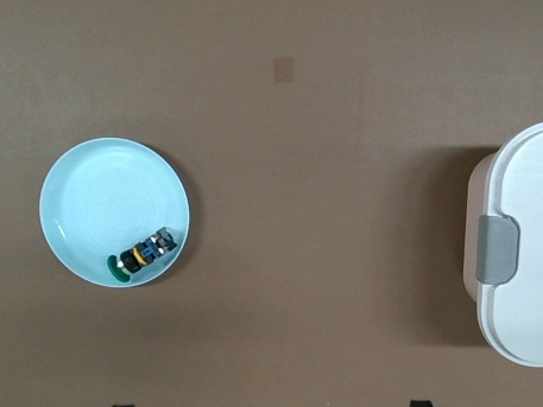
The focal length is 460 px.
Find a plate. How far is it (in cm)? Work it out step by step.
Position in the image: (109, 191)
Edges: (60, 158), (168, 266)
Apparent size = √((168 - 60)² + (266 - 158)²) = 153 px
True size ≈ 18.6 cm
Distance from the camera = focal length · true size / apparent size = 460 · 18.6 / 153 = 55.9 cm
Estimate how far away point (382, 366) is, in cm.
61.0
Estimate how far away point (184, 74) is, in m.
0.557
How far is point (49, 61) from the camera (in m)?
0.556
